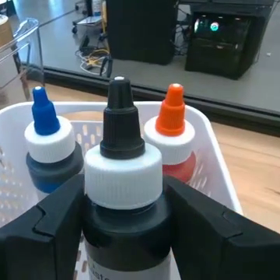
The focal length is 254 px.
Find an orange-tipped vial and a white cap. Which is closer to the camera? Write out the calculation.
Orange-tipped vial: at (172, 127), depth ~ 12.8 cm
White cap: at (122, 180), depth ~ 7.9 cm
Compare the depths: 7.9 < 12.8
Closer: white cap
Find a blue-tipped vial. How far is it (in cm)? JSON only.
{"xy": [46, 140], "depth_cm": 13.5}
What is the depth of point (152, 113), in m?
0.174
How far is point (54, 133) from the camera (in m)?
0.137
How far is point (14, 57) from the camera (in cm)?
27.5
